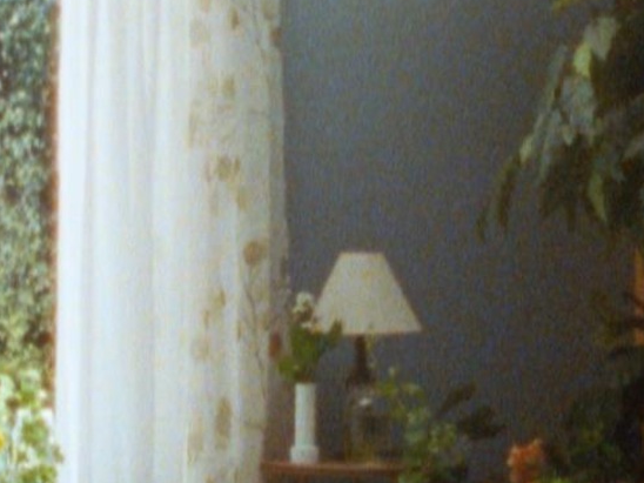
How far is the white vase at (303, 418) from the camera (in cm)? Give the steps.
Edges: (305, 382), (304, 464)
Actual size: about 19.3 cm
Apparent size = sqrt((305 - 304)^2 + (464 - 382)^2) = 82 px
Focal length: about 2170 px
Distance = focal length * actual size / apparent size = 2170 * 19.3 / 82 = 510.7 cm
